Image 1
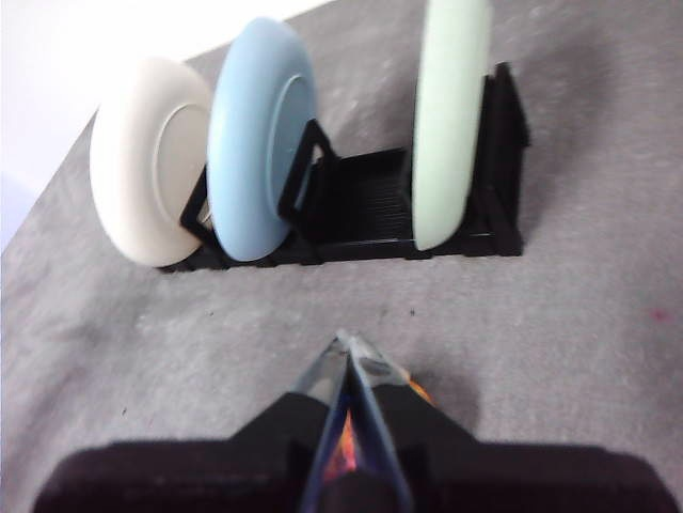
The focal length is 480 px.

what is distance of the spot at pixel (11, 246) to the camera 0.818 m
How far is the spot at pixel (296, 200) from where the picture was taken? 0.413 m
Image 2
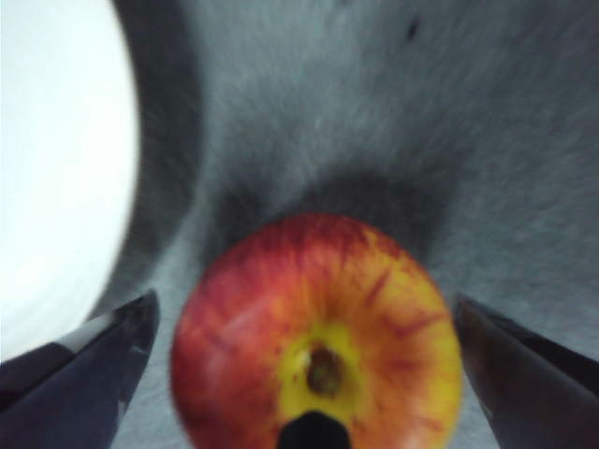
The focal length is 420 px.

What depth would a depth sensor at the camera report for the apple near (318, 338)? 0.090 m
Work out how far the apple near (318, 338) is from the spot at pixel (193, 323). 0.028 m
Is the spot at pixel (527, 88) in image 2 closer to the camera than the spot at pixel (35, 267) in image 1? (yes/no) yes
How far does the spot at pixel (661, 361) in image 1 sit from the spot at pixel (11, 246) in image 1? 0.930 m
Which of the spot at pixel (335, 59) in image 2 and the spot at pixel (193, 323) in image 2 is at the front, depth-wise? the spot at pixel (193, 323) in image 2
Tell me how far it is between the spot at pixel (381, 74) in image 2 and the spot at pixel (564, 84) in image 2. 0.062 m
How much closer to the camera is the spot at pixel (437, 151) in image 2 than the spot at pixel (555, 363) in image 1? 0.156 m
